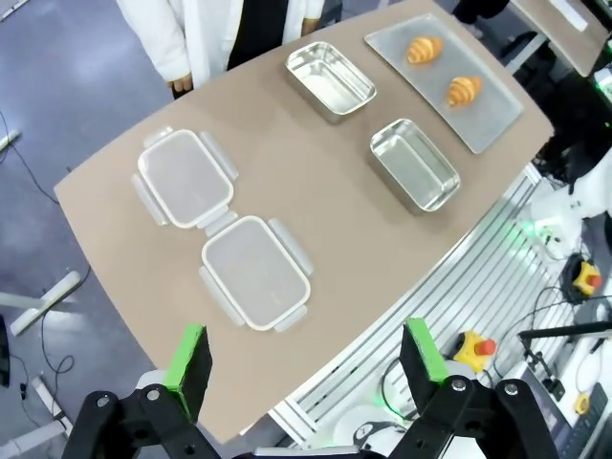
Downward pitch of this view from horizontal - 72°
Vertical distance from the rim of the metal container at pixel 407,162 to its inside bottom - 5.1 centimetres
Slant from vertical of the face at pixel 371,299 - 90°
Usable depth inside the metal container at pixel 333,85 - 5.1 centimetres
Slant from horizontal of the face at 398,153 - 2°
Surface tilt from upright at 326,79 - 87°
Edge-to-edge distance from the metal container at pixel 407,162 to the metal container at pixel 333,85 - 6.6 centimetres
